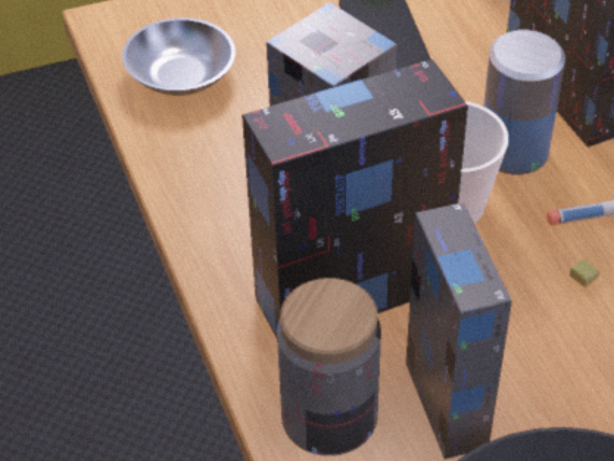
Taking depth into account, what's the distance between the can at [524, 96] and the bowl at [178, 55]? About 36.7 centimetres, straight-line.
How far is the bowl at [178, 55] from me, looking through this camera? About 130.0 centimetres from the camera.
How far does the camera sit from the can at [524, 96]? Its depth is about 111.2 centimetres.
